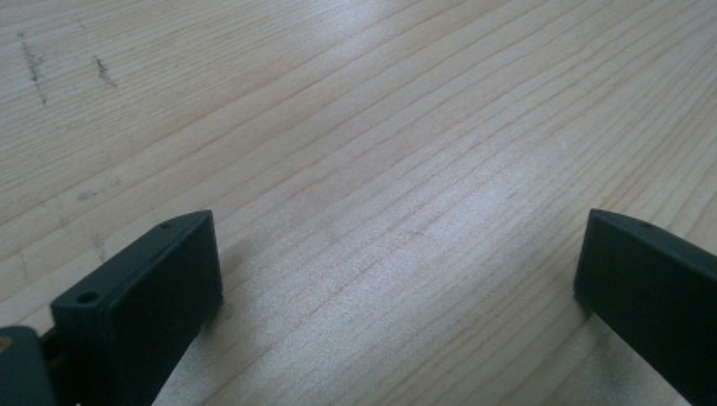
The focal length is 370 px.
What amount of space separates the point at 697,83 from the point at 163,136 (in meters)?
0.189

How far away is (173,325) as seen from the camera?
0.069 metres

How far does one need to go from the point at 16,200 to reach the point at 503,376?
0.497 ft

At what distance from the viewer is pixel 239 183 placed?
116mm

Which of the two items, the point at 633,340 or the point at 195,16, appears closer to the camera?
the point at 633,340

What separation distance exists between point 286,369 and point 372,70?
0.340ft

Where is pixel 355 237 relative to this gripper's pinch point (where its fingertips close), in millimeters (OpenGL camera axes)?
(-10, -3, 5)

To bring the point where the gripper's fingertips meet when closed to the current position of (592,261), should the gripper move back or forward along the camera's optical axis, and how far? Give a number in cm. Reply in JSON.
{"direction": "back", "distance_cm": 3.6}

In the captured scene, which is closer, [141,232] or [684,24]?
[141,232]

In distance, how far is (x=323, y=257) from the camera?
0.106 m

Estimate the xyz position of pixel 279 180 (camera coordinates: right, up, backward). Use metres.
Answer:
(-0.025, 0.007, -0.117)

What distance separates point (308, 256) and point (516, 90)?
0.308 ft

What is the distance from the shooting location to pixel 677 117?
0.410 ft

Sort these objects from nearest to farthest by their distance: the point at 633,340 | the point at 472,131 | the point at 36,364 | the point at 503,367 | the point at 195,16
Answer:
the point at 36,364
the point at 633,340
the point at 503,367
the point at 472,131
the point at 195,16

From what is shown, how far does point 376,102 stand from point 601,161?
0.077m

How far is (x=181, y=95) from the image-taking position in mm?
131

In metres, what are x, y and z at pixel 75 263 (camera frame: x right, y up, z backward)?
(-0.082, -0.017, -0.105)

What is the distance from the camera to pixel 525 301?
0.330 ft

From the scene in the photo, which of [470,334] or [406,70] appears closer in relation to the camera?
[470,334]

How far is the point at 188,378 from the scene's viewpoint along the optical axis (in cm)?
9.3

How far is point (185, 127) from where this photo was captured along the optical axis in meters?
0.125

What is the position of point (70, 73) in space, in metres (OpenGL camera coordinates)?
(-0.107, 0.048, -0.135)

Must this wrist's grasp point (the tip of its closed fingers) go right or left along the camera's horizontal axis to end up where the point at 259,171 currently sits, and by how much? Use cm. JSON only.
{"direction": "left", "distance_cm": 4.2}

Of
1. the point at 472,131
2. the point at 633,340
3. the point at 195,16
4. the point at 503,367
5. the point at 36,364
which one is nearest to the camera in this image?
the point at 36,364

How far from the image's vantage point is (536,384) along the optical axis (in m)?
0.092

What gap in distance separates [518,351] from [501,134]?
0.068m

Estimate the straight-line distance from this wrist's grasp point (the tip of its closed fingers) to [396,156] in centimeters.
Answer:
2.4
